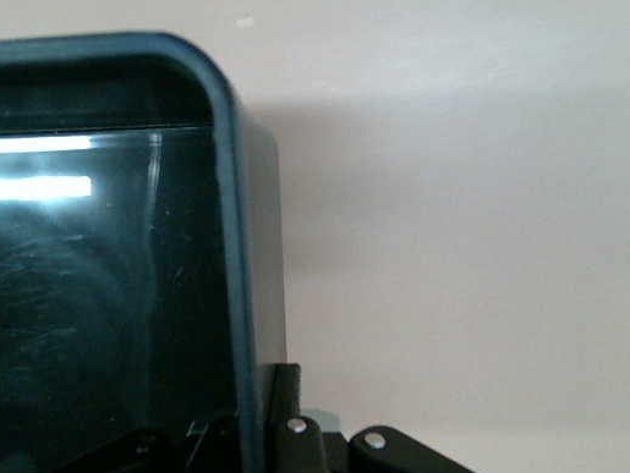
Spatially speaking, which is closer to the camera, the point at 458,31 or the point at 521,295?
the point at 458,31

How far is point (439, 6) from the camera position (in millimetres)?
320

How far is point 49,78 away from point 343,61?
10.18 inches

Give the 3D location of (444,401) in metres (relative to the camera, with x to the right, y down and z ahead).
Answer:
(0.107, 0.137, 0.399)

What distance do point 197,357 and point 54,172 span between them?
0.350 feet

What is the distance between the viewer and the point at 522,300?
0.373 m

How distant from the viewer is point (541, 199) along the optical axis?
352mm

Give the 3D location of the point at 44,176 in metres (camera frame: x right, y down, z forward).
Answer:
(-0.122, -0.027, 0.209)

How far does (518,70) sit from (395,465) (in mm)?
307

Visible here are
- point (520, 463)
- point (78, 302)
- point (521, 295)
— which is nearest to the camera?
point (78, 302)

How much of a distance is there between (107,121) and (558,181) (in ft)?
1.012

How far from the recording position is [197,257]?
0.700 ft

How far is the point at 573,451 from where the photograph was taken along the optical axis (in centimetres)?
40.6

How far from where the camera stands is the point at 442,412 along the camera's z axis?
1.318 ft

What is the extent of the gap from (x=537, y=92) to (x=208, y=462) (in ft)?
1.076

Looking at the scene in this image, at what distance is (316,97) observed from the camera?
1.115ft

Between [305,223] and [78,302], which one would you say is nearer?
[78,302]

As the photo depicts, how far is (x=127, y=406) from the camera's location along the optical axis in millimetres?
230

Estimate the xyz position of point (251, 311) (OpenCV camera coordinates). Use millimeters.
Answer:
(-14, 16, 104)

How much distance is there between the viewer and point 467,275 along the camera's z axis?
370 millimetres

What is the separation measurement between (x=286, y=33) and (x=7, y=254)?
22.6 cm

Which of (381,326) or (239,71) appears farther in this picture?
(381,326)

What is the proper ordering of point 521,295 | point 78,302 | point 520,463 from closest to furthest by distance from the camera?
1. point 78,302
2. point 521,295
3. point 520,463
